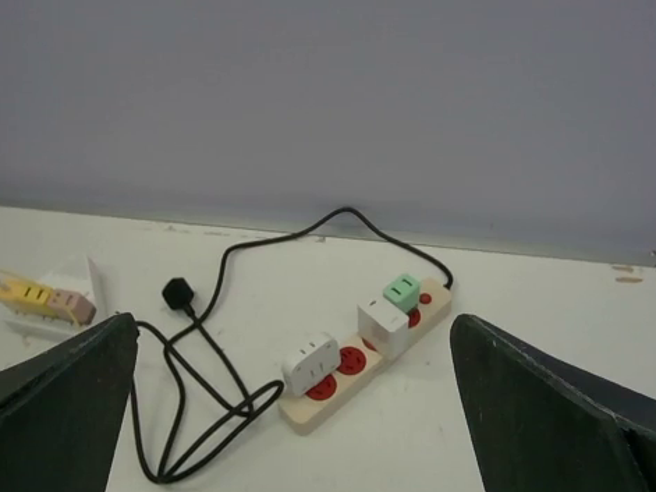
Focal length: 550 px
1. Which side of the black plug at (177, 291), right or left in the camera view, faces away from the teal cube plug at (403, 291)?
Left
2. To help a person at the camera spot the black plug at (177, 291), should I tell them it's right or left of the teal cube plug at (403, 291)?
Left
